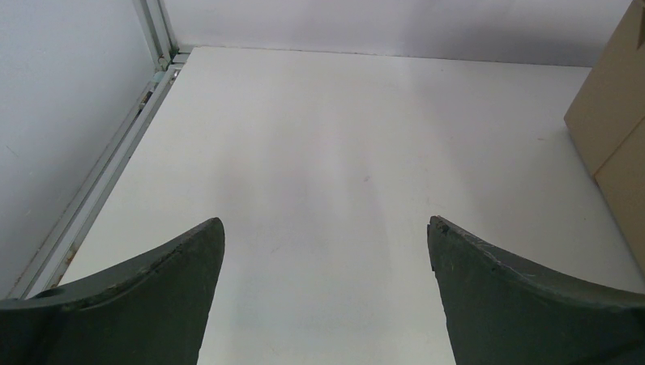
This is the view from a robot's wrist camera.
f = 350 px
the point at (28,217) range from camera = 303 mm
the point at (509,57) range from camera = 535 mm
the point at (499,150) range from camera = 382 mm
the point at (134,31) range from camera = 450 mm
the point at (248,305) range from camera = 256 mm
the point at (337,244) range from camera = 294 mm
